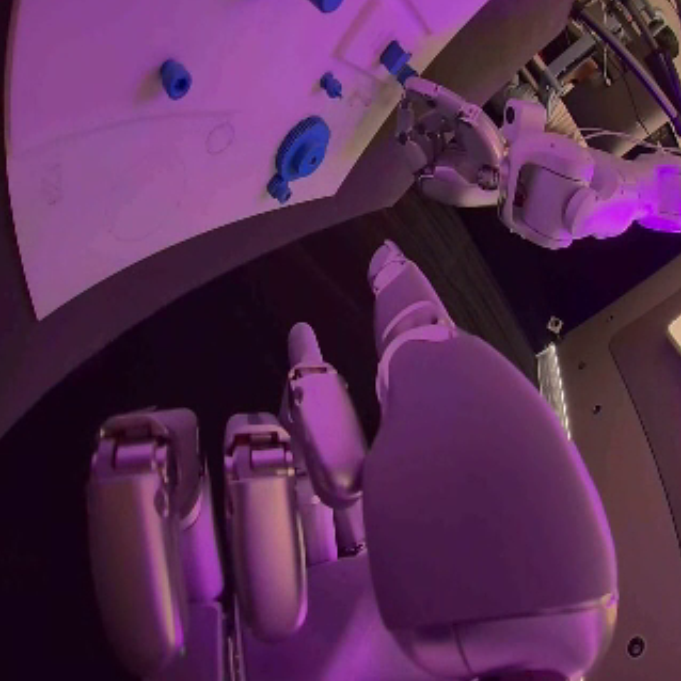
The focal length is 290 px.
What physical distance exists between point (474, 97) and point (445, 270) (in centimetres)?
155.0

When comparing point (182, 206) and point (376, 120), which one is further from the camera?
point (376, 120)

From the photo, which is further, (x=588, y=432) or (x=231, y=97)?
(x=588, y=432)

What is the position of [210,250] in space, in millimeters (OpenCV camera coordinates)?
(-145, -81, 302)

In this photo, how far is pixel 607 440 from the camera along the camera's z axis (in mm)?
1184

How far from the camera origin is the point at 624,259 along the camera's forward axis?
1.83 metres

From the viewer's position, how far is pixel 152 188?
17.0 centimetres

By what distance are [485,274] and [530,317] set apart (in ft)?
1.96

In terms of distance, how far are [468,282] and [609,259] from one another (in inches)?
59.51

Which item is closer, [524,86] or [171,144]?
[171,144]

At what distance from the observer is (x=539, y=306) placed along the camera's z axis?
92.20 inches

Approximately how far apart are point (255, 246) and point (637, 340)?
253.6 cm

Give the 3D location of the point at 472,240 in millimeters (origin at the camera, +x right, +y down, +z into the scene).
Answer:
(1218, -787, 2478)

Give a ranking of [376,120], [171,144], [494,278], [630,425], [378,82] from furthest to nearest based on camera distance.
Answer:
[494,278] → [630,425] → [376,120] → [378,82] → [171,144]

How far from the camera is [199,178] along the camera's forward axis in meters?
0.20

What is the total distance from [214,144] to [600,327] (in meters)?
2.92

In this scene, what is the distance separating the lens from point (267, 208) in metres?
0.32

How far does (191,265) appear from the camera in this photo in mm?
290

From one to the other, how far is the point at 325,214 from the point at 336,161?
0.13 meters

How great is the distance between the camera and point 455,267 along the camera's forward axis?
2.07 meters

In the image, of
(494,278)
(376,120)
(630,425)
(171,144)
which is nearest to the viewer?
(171,144)

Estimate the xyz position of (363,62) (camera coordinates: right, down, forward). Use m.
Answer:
(0.014, -0.200, 0.217)

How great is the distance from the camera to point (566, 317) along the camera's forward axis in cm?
223.2
